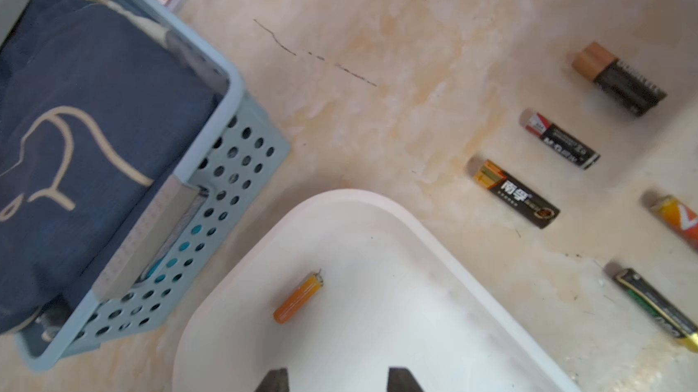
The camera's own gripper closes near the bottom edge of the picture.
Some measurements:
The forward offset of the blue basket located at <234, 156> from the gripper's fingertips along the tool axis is 12.2 cm.
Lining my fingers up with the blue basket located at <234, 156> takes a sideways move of 6.7 cm to the left.
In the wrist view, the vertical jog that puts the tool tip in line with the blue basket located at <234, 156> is 4.4 cm up.
